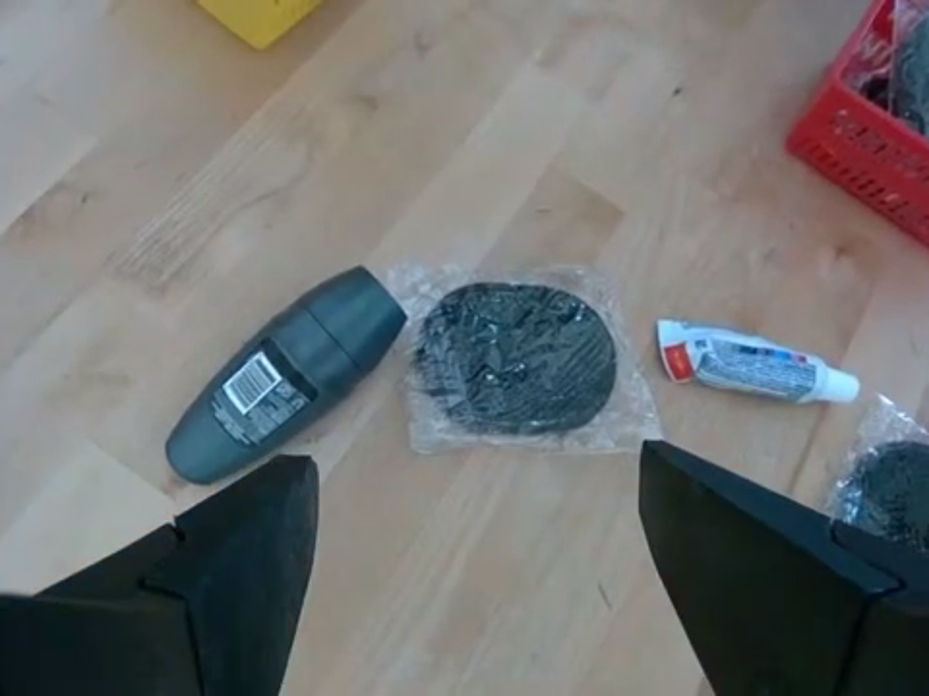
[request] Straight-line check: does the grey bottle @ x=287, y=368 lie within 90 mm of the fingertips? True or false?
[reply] false
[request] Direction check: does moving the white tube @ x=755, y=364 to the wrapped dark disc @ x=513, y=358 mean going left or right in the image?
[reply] left
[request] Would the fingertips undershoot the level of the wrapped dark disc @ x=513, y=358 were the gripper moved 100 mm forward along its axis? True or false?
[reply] true
